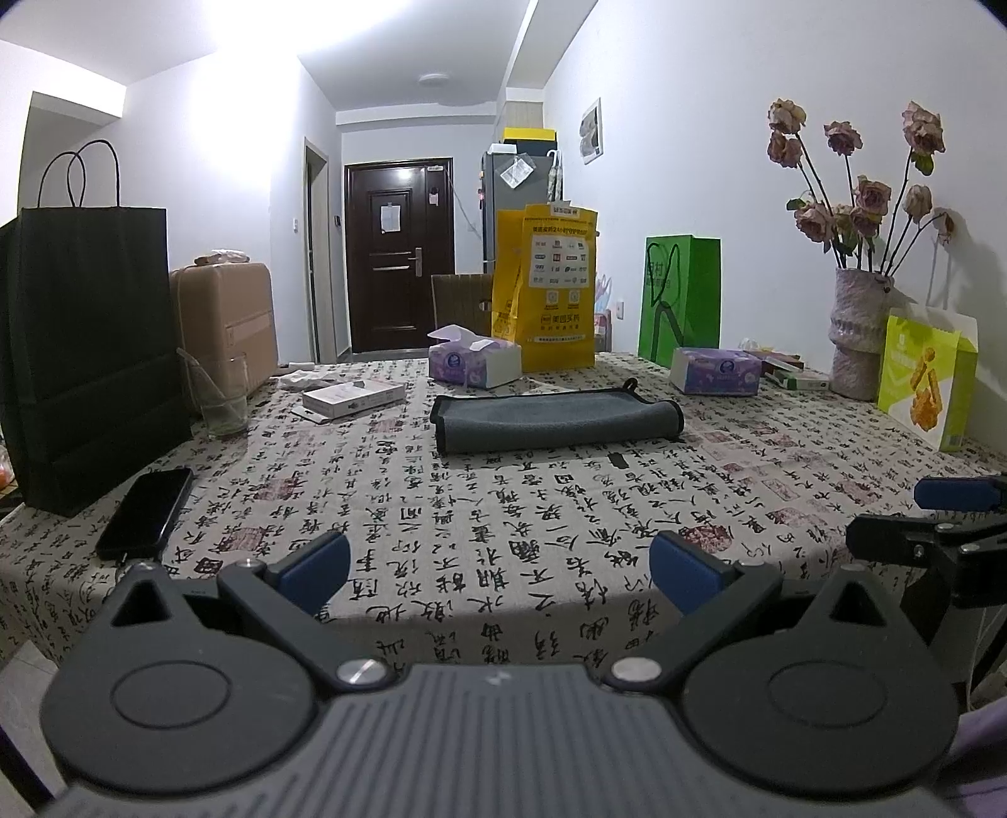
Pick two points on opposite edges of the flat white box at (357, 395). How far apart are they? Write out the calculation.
True size ≈ 15.1 cm
Edge pixels: (307, 408), (403, 384)
Apparent size = √((403 - 307)² + (408 - 384)²) = 99 px
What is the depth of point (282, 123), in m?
2.578
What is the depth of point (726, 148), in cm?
116.6
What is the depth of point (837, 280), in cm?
68.7
